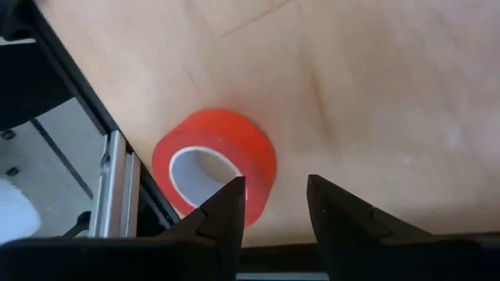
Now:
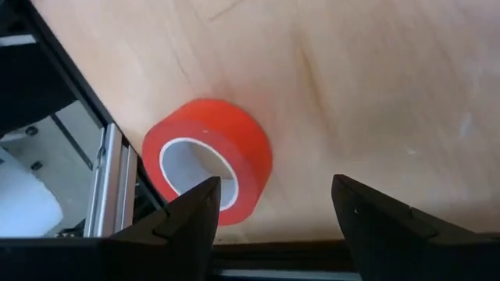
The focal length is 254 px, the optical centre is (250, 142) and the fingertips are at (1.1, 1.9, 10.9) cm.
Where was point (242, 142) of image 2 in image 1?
[250, 150]
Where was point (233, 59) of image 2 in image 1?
[243, 73]
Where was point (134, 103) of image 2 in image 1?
[141, 111]
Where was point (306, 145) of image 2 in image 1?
[309, 153]
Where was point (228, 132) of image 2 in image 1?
[237, 141]
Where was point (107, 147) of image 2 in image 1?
[111, 154]
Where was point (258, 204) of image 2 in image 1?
[265, 208]
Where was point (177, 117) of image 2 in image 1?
[188, 126]
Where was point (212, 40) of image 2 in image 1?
[223, 55]
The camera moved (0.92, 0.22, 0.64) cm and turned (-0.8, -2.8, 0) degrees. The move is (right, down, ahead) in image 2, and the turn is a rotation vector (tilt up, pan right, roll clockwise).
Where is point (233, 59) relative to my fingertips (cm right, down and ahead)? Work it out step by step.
In image 1: (243, 73)
Lens distortion: small
With the camera's turn undone = (243, 73) rotated by (0.8, 2.8, 0) degrees = (255, 69)
Parallax in x = 255 - 233 = 22 px
Pixels from centre = 255 - 250 = 5 px
Depth = (focal length * move right - pixels from centre * move ahead) / parallax = (254 * 0.92 - 5 * 0.64) / 22 = (233.68 - 3.2) / 22 = 230.48 / 22 = 10.5 cm
Right of the camera = (x - centre x) * depth / focal length = (233 - 250) * 10.5 / 254 = -0.7 cm
Down from the camera = (y - centre y) * depth / focal length = (59 - 142) * 10.5 / 254 = -3.4 cm
From the fingertips = (right, down, depth) - fingertips = (-0.7, -3.4, 10.5) - (1.1, 1.9, 10.9) = (-1.8, -5.3, -0.4) cm
Would closing now pinch that exact spot? no
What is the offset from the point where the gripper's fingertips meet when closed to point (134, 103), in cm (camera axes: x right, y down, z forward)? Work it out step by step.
In image 1: (141, 111)
Lens distortion: small
With the camera's turn undone = (141, 111) rotated by (0.8, 2.8, 0) degrees = (155, 108)
Parallax in x = 155 - 134 = 21 px
Pixels from centre = 155 - 250 = -95 px
Depth = (focal length * move right - pixels from centre * move ahead) / parallax = (254 * 0.92 - (-95) * 0.64) / 21 = (233.68 - (-60.8)) / 21 = 294.48 / 21 = 14.0 cm
Right of the camera = (x - centre x) * depth / focal length = (134 - 250) * 14.0 / 254 = -6.4 cm
Down from the camera = (y - centre y) * depth / focal length = (103 - 142) * 14.0 / 254 = -2.1 cm
From the fingertips = (right, down, depth) - fingertips = (-6.4, -2.1, 14.0) - (1.1, 1.9, 10.9) = (-7.5, -4.0, 3.1) cm
Would closing now pinch that exact spot? no
